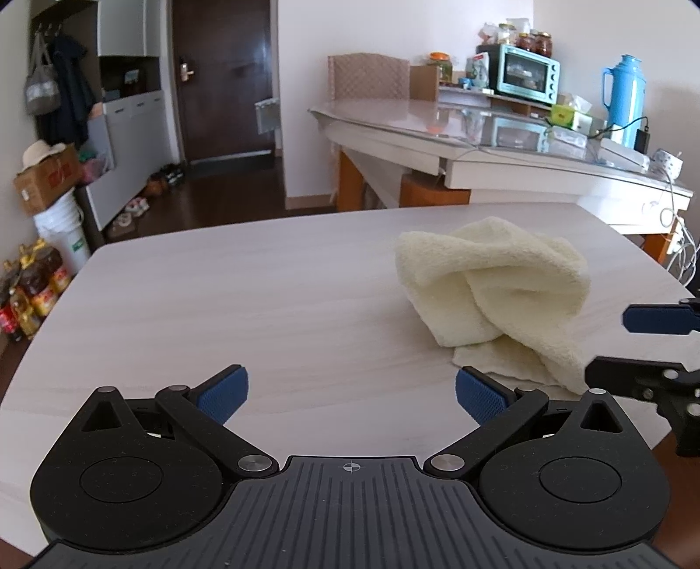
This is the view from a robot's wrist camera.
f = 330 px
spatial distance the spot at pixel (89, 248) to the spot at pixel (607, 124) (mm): 2650
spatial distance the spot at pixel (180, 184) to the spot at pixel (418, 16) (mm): 2263
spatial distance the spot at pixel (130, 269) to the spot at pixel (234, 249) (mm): 127
